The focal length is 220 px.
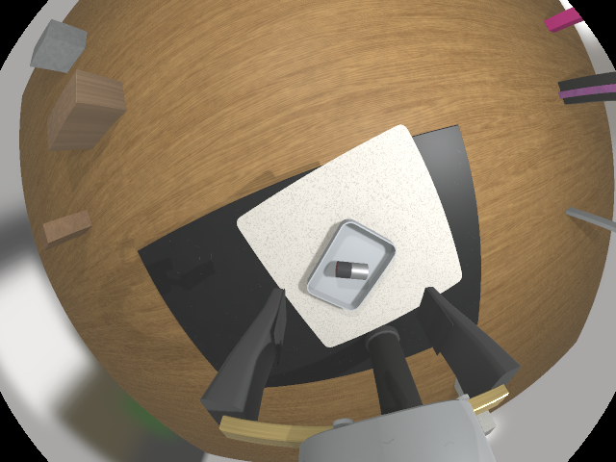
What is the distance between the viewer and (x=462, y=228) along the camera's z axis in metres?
0.40

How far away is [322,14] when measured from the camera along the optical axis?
2.545 feet

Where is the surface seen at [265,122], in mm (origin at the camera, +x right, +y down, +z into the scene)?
(-216, -546, 983)

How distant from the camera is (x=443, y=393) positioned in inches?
60.81

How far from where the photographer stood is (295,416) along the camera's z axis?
169.6 cm

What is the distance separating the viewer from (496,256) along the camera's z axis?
110.2 cm

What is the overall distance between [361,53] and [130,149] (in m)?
1.54

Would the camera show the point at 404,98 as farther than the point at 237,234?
Yes

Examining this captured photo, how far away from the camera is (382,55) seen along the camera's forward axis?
32.91 inches

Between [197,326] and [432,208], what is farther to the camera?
[197,326]

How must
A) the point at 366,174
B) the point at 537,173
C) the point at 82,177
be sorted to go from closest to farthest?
1. the point at 366,174
2. the point at 537,173
3. the point at 82,177

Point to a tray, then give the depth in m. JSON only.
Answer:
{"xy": [351, 251], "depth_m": 0.424}

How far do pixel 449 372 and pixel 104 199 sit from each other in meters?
3.37

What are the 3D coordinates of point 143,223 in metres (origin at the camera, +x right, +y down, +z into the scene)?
(-1.117, -0.049, 1.177)

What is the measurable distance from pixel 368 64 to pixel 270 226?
1035 millimetres

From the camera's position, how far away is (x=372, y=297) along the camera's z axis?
0.46 metres

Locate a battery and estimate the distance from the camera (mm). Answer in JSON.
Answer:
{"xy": [351, 270], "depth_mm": 401}

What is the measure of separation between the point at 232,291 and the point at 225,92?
1.03 meters

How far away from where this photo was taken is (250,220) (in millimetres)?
421
